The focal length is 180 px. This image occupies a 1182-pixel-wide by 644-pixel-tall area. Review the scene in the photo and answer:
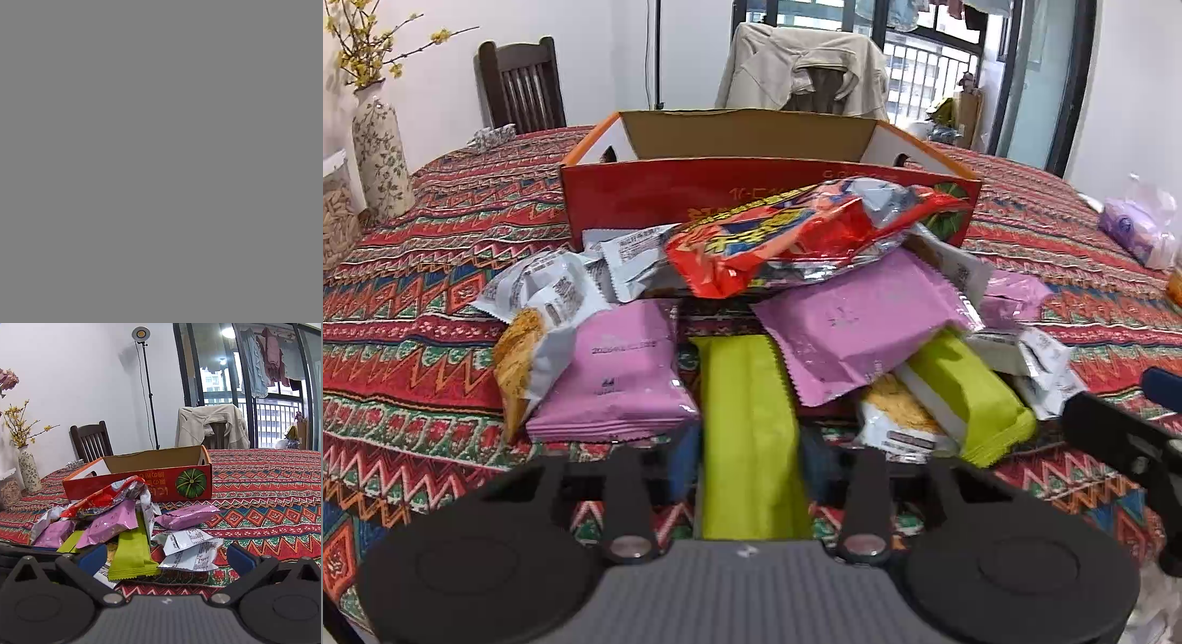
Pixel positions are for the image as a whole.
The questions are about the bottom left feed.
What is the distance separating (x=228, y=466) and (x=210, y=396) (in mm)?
1817

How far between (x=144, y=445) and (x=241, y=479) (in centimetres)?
182.0

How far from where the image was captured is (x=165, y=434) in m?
1.979

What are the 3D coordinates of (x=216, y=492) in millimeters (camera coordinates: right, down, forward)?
(117, 17, 378)

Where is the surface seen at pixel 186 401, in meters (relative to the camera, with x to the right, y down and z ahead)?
(0.291, -0.963, 1.974)

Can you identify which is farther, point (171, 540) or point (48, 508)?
point (48, 508)

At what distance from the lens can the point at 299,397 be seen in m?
2.773

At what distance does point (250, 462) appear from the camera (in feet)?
1.824

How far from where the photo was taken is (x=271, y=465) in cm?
49.3

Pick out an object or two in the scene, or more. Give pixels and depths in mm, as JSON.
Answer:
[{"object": "lone pink packet", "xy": [187, 516], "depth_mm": 225}, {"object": "box", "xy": [163, 477], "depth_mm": 342}, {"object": "green bar", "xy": [133, 553], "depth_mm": 192}]

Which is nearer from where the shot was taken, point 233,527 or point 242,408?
point 233,527

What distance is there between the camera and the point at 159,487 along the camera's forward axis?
0.351 meters

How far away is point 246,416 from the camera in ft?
6.612

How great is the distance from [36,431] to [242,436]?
4.115 ft

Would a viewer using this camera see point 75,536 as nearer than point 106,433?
Yes

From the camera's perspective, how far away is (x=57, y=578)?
0.232ft

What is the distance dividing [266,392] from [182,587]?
2.789 meters

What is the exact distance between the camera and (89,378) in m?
1.185
